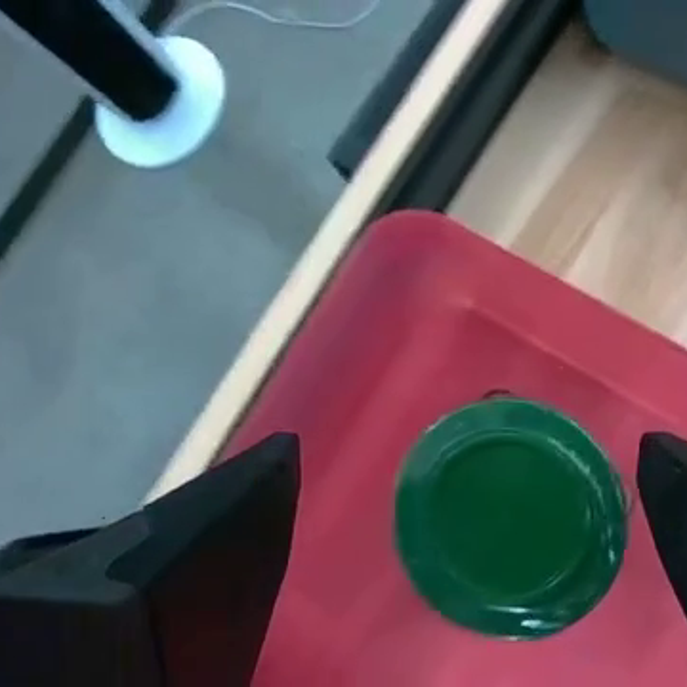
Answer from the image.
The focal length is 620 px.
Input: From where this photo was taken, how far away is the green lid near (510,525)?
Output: It's 11.6cm away.
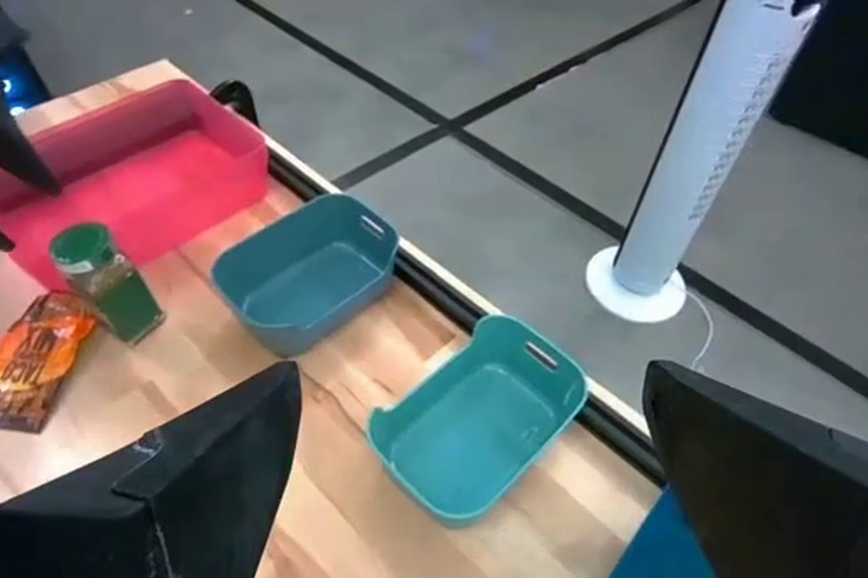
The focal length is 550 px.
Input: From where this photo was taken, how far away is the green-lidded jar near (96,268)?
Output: It's 41.4cm away.
